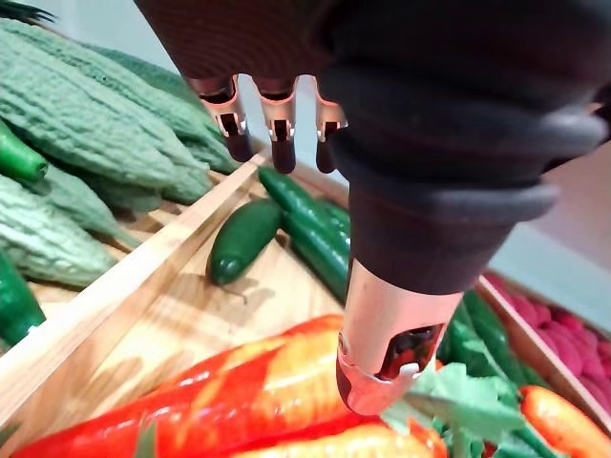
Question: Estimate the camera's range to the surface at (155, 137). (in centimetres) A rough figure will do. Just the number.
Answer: 24

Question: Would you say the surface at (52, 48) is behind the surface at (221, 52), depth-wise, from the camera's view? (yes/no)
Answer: yes

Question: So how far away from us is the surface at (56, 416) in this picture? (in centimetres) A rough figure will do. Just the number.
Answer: 10

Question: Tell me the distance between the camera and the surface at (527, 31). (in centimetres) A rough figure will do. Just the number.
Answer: 4

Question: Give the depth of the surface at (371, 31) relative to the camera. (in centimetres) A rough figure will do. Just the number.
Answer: 5

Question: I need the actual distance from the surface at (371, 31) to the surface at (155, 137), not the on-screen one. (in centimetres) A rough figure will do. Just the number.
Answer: 24

